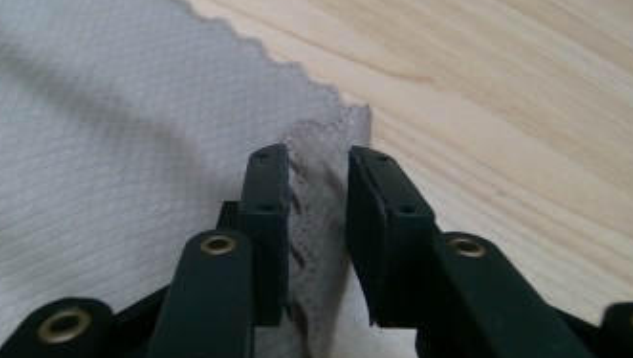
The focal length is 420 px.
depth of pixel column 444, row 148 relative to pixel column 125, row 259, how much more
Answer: about 3.4 cm
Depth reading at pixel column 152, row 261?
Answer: about 9.9 cm
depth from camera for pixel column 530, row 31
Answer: about 16.3 cm
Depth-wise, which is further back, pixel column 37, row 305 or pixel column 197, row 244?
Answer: pixel column 37, row 305
